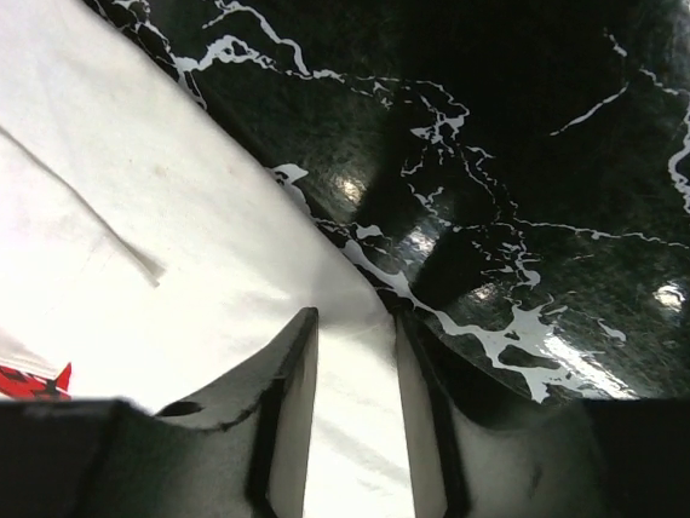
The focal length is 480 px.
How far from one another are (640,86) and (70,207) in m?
0.178

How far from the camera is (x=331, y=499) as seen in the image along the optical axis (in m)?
0.277

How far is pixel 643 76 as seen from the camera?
81mm

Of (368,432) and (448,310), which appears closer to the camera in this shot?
(448,310)

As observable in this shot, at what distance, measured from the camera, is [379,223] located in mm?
127

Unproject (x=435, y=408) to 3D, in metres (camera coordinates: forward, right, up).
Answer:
(0.076, 0.014, -0.024)

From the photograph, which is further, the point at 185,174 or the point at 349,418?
the point at 349,418

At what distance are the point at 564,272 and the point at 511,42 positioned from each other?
0.058 metres

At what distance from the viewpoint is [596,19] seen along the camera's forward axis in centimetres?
7.8

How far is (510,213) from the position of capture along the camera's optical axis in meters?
0.110

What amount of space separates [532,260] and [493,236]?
12mm

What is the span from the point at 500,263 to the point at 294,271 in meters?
0.063

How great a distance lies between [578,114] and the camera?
0.090m

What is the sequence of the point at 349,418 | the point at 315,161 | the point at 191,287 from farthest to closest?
the point at 349,418
the point at 191,287
the point at 315,161

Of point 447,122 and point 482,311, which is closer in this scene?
point 447,122

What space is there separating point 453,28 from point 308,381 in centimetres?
7.9

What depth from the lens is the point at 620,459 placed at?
0.031 metres

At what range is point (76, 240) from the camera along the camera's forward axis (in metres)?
0.188

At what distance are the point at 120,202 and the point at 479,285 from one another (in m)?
0.120

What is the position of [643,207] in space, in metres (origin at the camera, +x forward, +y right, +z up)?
(0.097, 0.063, 0.011)

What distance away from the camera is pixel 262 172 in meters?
0.130

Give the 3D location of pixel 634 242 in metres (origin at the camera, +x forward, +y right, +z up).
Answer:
(0.103, 0.065, 0.004)

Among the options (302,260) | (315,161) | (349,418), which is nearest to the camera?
(315,161)
